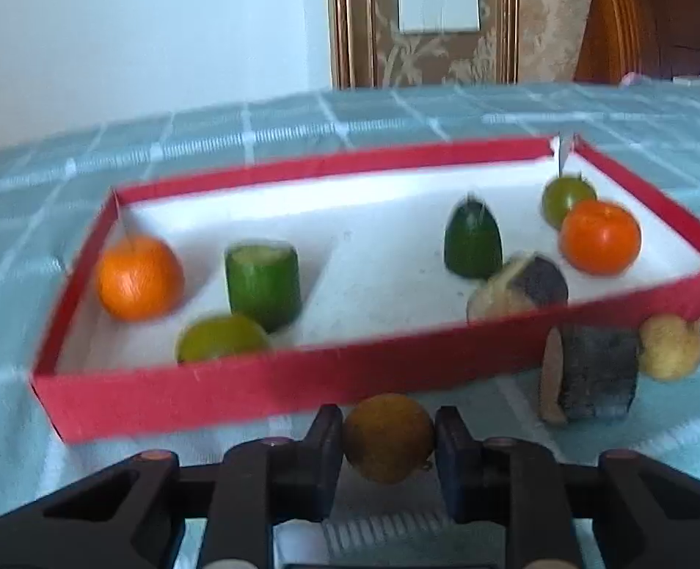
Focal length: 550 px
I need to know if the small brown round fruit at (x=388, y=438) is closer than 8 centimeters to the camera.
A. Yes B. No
B
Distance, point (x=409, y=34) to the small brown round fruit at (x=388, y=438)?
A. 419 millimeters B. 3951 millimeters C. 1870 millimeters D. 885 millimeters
D
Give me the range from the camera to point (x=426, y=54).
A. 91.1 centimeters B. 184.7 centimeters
A
